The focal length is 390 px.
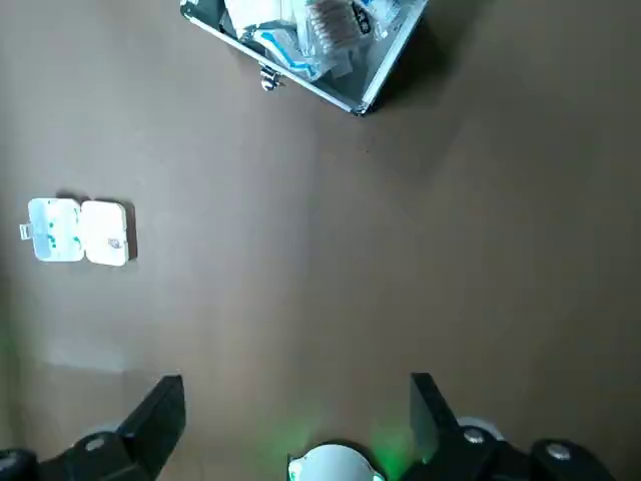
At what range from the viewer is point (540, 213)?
57.4 cm

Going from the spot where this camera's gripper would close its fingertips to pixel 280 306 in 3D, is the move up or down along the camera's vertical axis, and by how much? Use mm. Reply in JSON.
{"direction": "down", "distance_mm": 57}

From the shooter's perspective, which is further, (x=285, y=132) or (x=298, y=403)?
(x=298, y=403)

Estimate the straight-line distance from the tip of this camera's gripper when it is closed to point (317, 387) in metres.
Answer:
0.597

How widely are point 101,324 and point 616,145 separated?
90.3cm

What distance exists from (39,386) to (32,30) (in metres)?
0.676

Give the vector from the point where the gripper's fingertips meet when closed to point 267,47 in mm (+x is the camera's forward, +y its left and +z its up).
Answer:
(311, 57, 290)

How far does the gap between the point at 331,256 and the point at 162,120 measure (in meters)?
0.343

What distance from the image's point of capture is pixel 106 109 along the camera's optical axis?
2.019 ft

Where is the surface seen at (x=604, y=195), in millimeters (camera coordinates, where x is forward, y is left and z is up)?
(555, -408, 67)

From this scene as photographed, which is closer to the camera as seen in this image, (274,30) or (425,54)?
(274,30)

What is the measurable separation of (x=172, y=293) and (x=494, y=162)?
575 mm

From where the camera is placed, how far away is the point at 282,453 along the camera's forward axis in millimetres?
769

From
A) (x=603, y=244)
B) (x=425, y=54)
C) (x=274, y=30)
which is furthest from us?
(x=603, y=244)

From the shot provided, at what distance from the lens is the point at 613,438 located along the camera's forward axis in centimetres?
66.4

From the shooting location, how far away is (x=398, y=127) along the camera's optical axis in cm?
56.6

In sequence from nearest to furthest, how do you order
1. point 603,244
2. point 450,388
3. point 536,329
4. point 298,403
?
1. point 603,244
2. point 536,329
3. point 450,388
4. point 298,403

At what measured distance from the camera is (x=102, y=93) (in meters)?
0.609

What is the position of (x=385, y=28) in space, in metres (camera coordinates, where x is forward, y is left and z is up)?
(0.515, -0.085, 0.286)

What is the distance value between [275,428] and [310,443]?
7.4 centimetres

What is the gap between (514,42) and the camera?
0.515m

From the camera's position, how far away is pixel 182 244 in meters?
0.666

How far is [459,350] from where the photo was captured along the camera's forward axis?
65.5 centimetres

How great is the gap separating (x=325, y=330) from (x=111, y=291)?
400 millimetres

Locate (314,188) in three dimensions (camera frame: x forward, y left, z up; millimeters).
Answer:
(609, 11, 83)

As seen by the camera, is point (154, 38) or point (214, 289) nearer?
point (154, 38)

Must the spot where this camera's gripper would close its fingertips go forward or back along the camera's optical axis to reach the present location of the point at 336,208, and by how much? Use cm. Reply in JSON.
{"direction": "forward", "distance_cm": 45.8}
